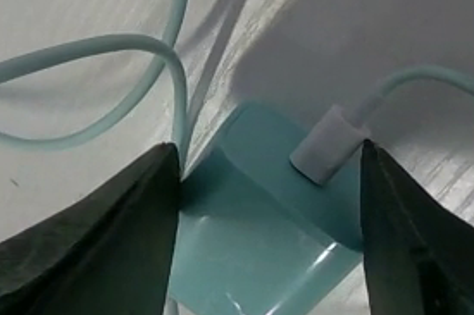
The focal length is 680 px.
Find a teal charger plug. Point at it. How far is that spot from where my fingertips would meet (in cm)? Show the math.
Where the fingertips would meet: pixel (268, 163), depth: about 14.9 cm
Teal charger plug: pixel (269, 238), depth: about 13.9 cm
Forward = object depth - fingertip depth = 13.9 - 14.9 = -1.0 cm
Right of the fingertips: about 0.1 cm
Down from the fingertips: about 1.4 cm
Straight-line distance = sqrt(forward^2 + right^2 + down^2) = sqrt((-1.0)^2 + 0.1^2 + 1.4^2) = 1.7 cm
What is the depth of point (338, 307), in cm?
17.8
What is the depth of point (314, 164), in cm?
14.4
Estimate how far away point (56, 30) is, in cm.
16.9
